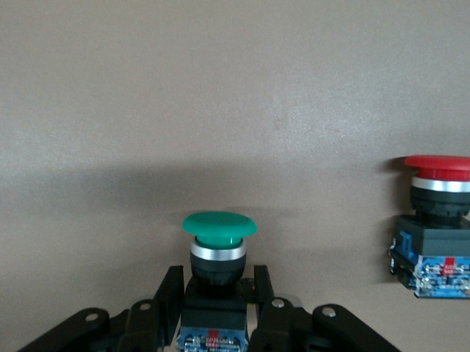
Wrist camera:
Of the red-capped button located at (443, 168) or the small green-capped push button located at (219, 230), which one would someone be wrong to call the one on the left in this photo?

the red-capped button

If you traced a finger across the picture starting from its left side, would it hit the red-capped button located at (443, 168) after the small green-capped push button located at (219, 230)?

yes

